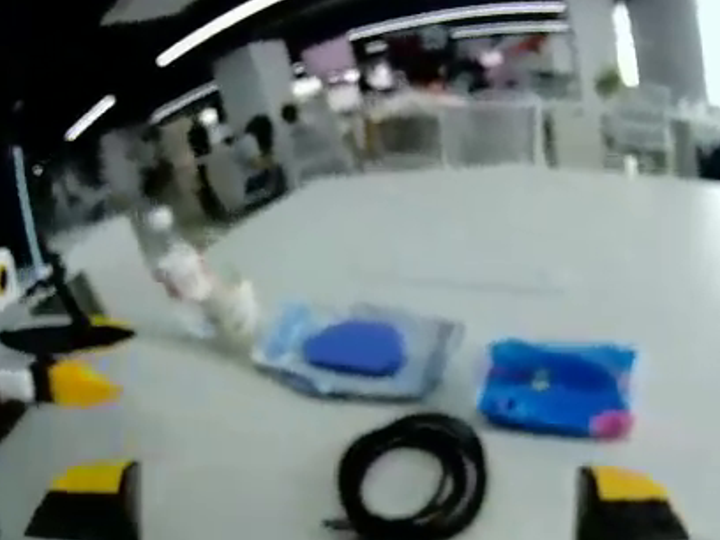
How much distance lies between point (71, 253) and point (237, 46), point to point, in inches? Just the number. 185.2
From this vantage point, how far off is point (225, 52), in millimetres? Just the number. 4842
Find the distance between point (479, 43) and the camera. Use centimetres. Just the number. 463.5
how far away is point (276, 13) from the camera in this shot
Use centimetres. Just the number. 446.2
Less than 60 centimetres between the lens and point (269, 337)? Yes
